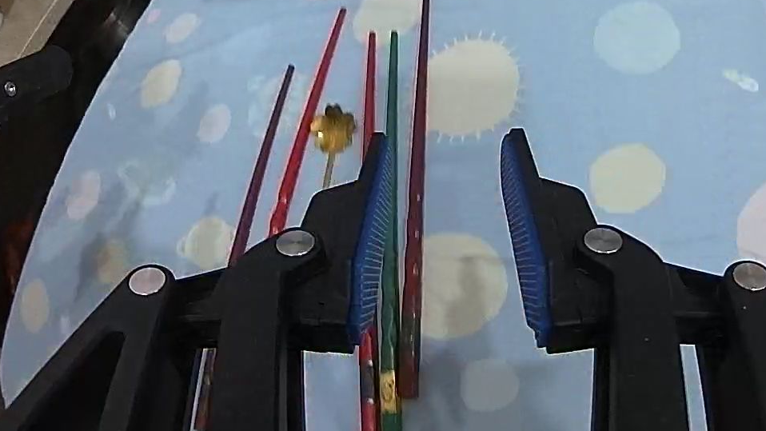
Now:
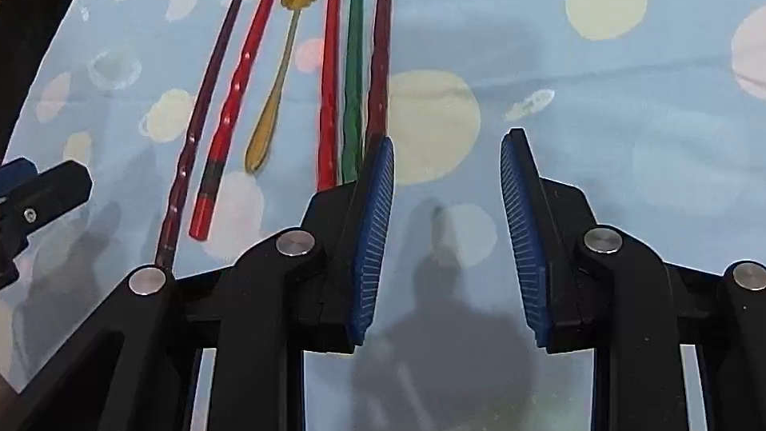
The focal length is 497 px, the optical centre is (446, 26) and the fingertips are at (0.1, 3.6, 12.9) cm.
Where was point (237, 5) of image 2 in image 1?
[271, 138]
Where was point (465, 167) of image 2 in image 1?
[492, 326]
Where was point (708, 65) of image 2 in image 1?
[715, 241]
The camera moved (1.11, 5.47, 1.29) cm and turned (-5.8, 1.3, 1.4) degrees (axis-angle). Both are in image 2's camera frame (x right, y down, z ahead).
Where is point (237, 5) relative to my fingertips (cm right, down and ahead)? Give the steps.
Same point in image 1: (271, 138)
Lens distortion: too large to triangulate
Depth ≈ 27.3 cm
Right of the camera ≈ -12.2 cm
Down from the camera ≈ -1.2 cm
Offset = (right, down, depth) − fingertips = (-12.2, -1.2, 27.3) − (0.1, 3.6, 12.9) = (-12.3, -4.8, 14.4) cm
Would closing now pinch that exact spot? no
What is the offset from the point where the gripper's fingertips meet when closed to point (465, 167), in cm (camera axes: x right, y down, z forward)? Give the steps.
Same point in image 1: (492, 326)
Lens distortion: too large to triangulate
Depth ≈ 17.9 cm
Right of the camera = (x − centre x) × depth ÷ focal length = (465 − 446) × 17.9 ÷ 497 = 0.7 cm
Down from the camera = (y − centre y) × depth ÷ focal length = (167 − 26) × 17.9 ÷ 497 = 5.1 cm
Offset = (right, down, depth) − fingertips = (0.7, 5.1, 17.9) − (0.1, 3.6, 12.9) = (0.6, 1.5, 5.0) cm
Would closing now pinch that exact spot? no
